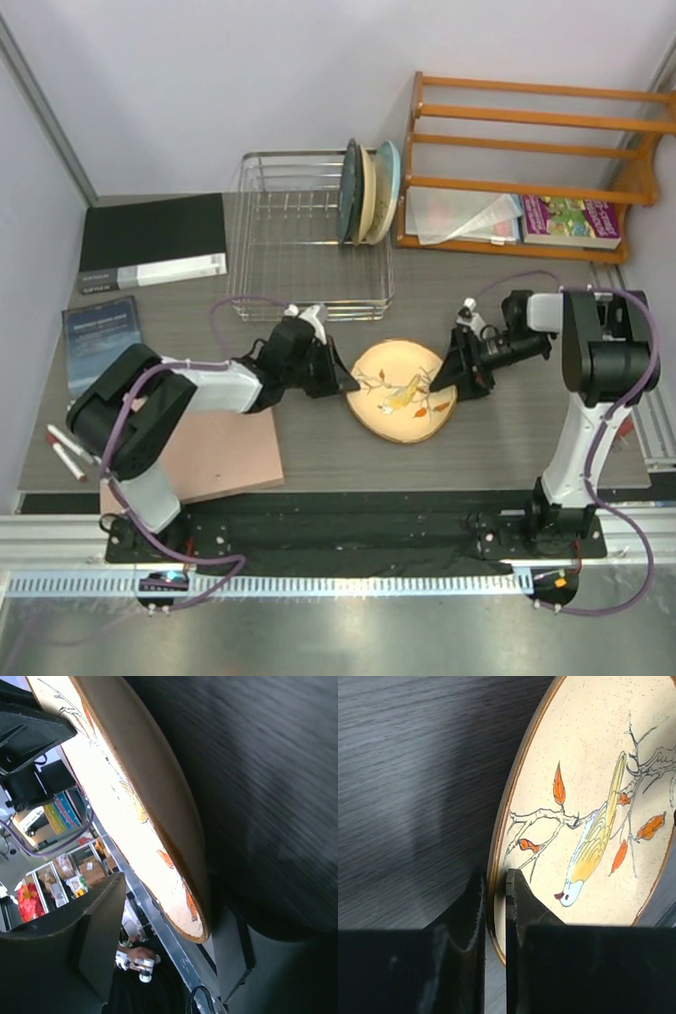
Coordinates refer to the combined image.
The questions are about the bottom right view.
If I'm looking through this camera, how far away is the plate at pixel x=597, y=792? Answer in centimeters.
19.6 centimeters.
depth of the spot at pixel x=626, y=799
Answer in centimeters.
21.9 centimeters.
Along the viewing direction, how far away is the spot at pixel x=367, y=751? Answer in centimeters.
11.5 centimeters.
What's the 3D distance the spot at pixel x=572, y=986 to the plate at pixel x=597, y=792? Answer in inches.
7.0 inches.
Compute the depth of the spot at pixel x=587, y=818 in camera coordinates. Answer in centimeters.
19.7 centimeters.
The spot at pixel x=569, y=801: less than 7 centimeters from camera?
No.
